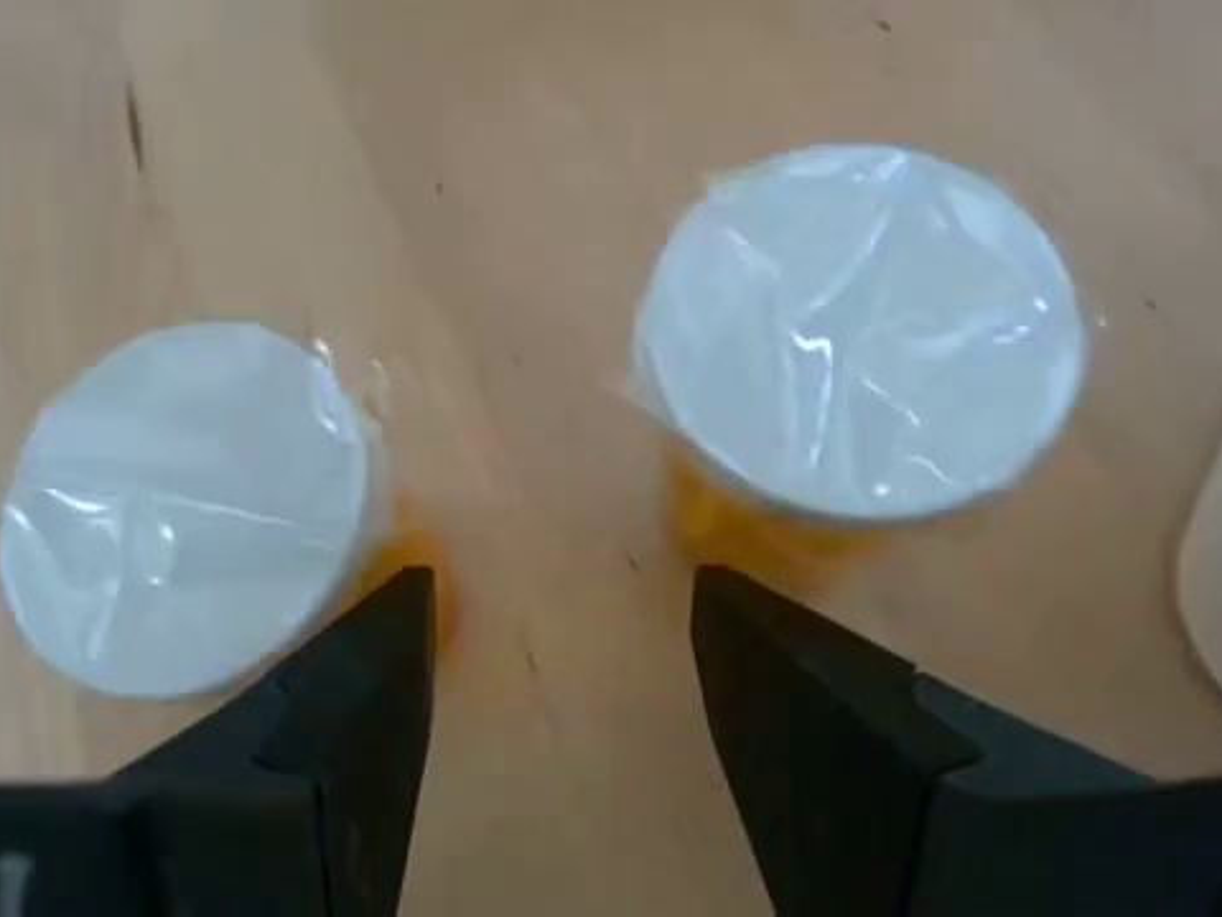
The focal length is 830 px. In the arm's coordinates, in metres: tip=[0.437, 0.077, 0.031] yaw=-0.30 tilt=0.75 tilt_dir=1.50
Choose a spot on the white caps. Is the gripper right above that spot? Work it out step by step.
White caps: pixel (861, 332)
Spot straight below the gripper: (605, 643)
Offset right in the image: about 0.033 m
Offset up in the image: about 0.022 m
Image right, in the arm's axes = (cos(yaw), sin(yaw)) = (cos(-0.30), sin(-0.30)) = (0.955, -0.296)
Image up, in the arm's axes = (-sin(yaw), cos(yaw)) = (0.296, 0.955)
Move = offset right * image right + offset up * image up = 0.033 * (0.955, -0.296) + 0.022 * (0.296, 0.955) = (0.038, 0.011) m
New position = tip + move = (0.437, 0.077) + (0.038, 0.011) = (0.475, 0.088) m
Distance to move = sqrt(0.038^2 + 0.011^2) = 0.040 m
Lined up (within 0.02 m)? 0.040 >= 0.02, so no
